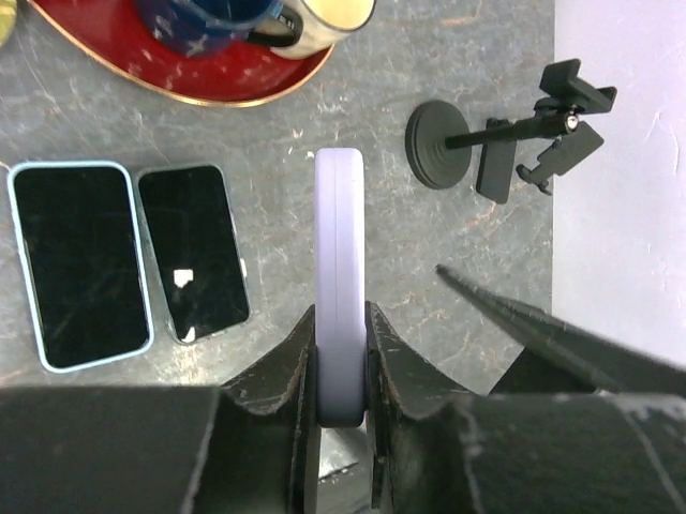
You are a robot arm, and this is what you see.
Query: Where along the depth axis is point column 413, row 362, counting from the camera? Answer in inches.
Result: I'd estimate 4in.
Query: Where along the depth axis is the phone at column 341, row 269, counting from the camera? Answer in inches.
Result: I'd estimate 4in.
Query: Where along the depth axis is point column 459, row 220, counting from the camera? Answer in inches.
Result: I'd estimate 23in.
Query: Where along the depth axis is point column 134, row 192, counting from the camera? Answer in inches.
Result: I'd estimate 13in.
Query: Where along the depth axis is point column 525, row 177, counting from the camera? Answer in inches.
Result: I'd estimate 22in.
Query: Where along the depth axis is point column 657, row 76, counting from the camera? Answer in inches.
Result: I'd estimate 25in.
